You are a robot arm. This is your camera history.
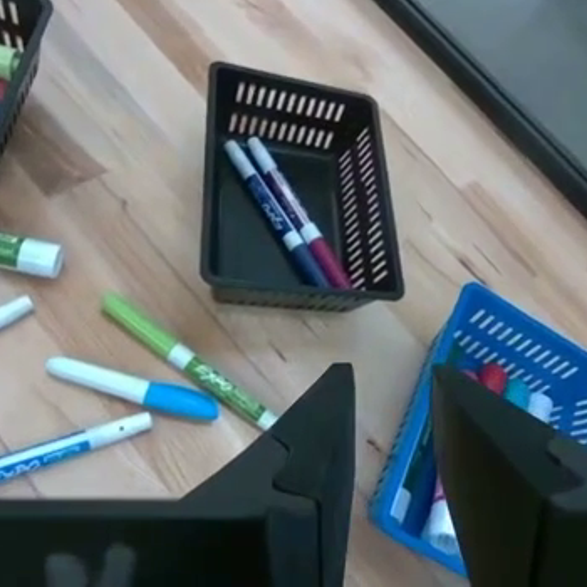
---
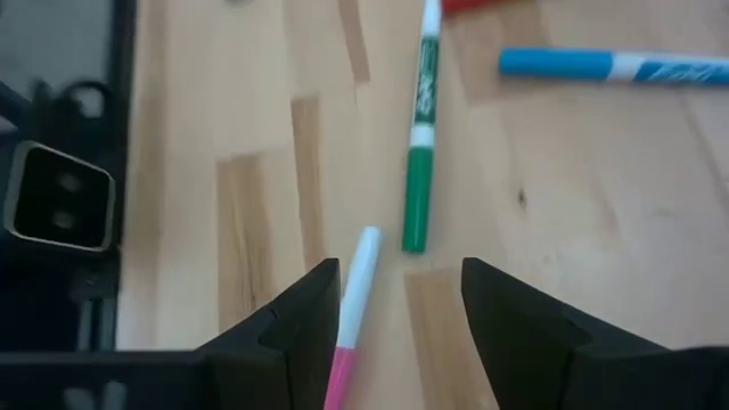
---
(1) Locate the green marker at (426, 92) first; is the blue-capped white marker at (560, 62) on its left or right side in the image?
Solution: right
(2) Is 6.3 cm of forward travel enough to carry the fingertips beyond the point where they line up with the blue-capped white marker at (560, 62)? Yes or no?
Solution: no
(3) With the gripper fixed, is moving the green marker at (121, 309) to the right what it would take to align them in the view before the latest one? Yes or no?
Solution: yes
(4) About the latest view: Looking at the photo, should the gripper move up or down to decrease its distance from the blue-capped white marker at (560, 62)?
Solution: up
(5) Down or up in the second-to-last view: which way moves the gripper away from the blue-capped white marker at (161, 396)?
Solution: up
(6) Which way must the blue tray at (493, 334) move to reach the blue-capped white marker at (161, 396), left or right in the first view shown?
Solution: left
